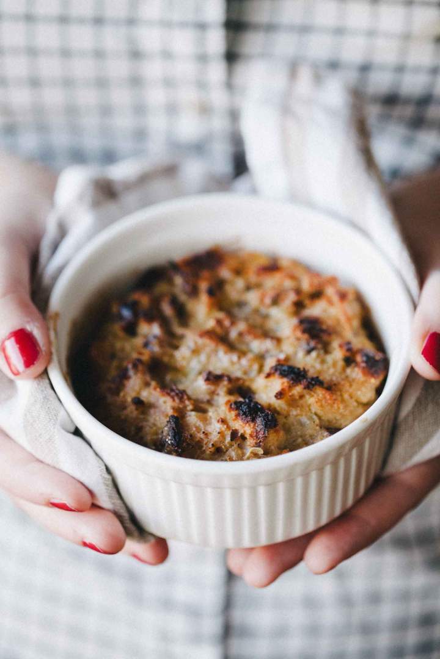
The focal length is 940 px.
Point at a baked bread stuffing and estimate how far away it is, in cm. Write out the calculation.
Position in the image: (231, 357)
Edges: (75, 368), (379, 350)
Apparent size = sqrt((379 - 75)^2 + (368 - 350)^2) = 305 px
Physical size ≈ 10.6 cm
Depth = focal length * physical size / apparent size = 940 * 10.6 / 305 = 32.7 cm
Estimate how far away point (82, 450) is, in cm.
30.1
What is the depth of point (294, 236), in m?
0.364
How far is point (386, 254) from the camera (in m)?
0.339
